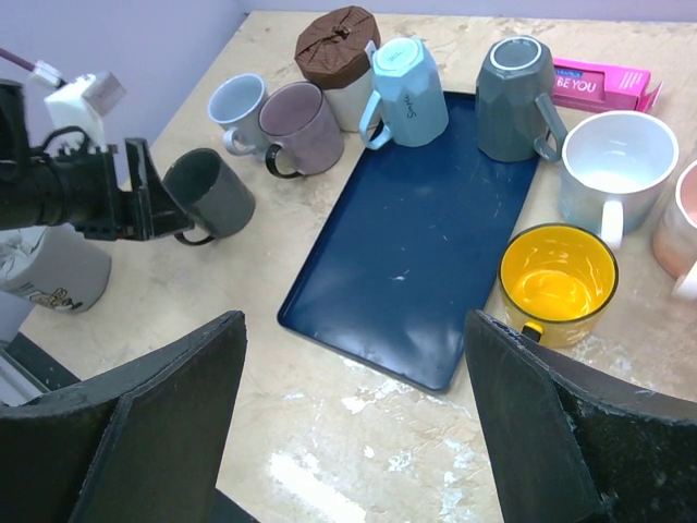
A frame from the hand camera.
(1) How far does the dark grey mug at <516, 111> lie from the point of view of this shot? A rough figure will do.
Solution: Approximately 43 centimetres.
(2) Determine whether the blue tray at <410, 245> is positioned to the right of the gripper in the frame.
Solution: Yes.
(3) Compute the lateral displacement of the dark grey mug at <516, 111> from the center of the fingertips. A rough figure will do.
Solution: Right by 16 centimetres.
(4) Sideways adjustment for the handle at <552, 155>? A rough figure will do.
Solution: Right by 21 centimetres.
